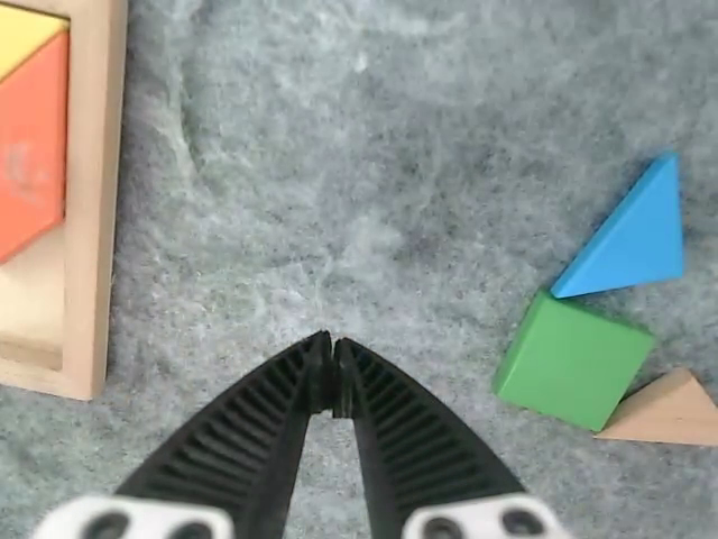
**teleop here, will the green square fit between the pads at 7 centimeters open?**
yes

